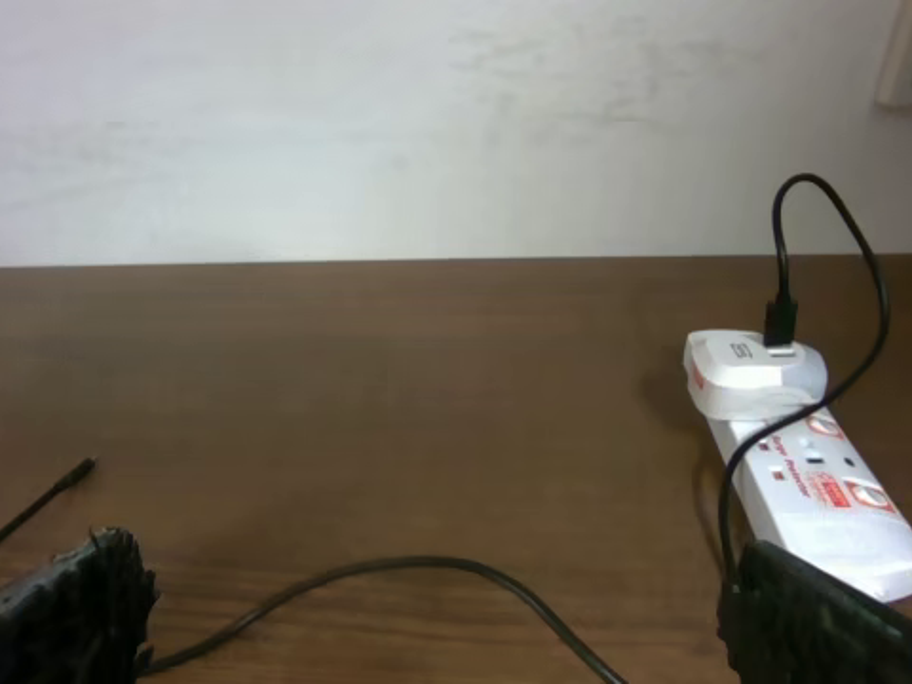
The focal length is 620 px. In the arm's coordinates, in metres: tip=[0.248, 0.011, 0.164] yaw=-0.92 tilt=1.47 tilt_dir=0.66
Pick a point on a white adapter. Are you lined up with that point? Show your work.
White adapter: pixel (749, 367)
Spot straight below the gripper: below the image
Offset right in the image: about 0.163 m
Offset up in the image: about 0.224 m
Image right, in the arm's axes = (cos(yaw), sin(yaw)) = (cos(-0.92), sin(-0.92)) = (0.606, -0.796)
Image up, in the arm's axes = (-sin(yaw), cos(yaw)) = (0.796, 0.606)
Move = offset right * image right + offset up * image up = 0.163 * (0.606, -0.796) + 0.224 * (0.796, 0.606) = (0.277, 0.006) m
Target = tip + move = (0.248, 0.011) + (0.277, 0.006) = (0.525, 0.017) m
Length of the move = sqrt(0.277^2 + 0.006^2) = 0.277 m
Lined up (within 0.02 m)? 0.277 >= 0.02, so no
